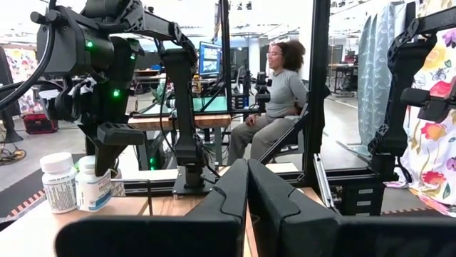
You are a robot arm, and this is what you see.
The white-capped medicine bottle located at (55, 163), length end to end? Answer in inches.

4.0 inches.

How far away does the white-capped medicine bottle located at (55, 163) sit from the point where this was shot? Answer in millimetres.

The white-capped medicine bottle located at (55, 163) sits about 368 millimetres away.

